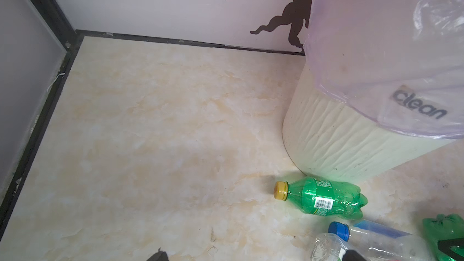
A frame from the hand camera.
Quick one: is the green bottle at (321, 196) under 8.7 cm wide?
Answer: yes
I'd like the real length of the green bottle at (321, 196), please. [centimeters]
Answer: 16.4 cm
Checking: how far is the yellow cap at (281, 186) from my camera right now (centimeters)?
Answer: 31.9 cm
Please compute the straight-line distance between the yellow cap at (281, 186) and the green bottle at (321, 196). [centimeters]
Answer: 6.8 cm
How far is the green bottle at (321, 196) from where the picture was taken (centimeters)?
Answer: 30.8 cm
